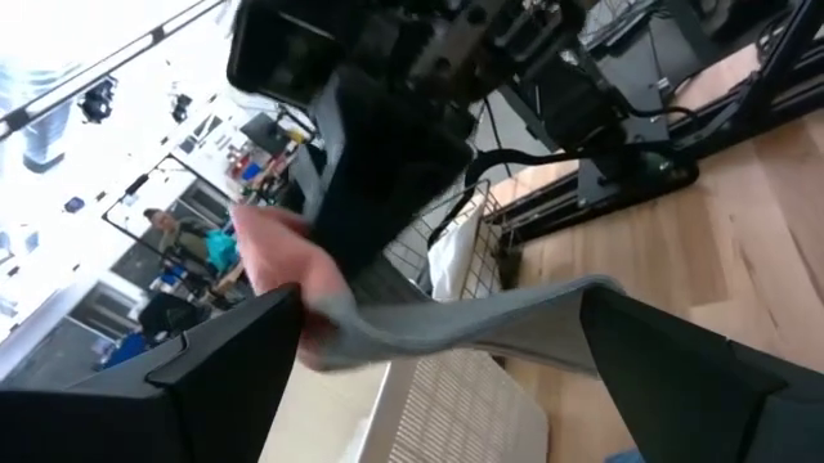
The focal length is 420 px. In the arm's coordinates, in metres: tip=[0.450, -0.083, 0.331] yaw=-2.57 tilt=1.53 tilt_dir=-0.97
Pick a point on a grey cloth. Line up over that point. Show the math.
Grey cloth: at (524, 336)
Where the gripper would land: (456, 310)
Gap right in the picture: about 0.007 m
Gap up in the picture: about 0.005 m (as if seen from straight overhead; perspective puts the point's pixel below the landing spot)
Picture right, in the arm's axes = (cos(yaw), sin(yaw)) = (cos(-2.57), sin(-2.57)) = (-0.841, -0.541)
Picture up, in the arm's axes = (-sin(yaw), cos(yaw)) = (0.541, -0.841)
Move = gap right * picture right + gap up * picture up = 0.007 * (-0.841, -0.541) + 0.005 * (0.541, -0.841) = (-0.003, -0.008) m
Target = tip + move = (0.450, -0.083) + (-0.003, -0.008) = (0.447, -0.091) m
Length of the move = sqrt((-0.003)^2 + (-0.008)^2) = 0.009 m
Lined up before moving (within 0.02 m)? 0.009 < 0.02, so yes
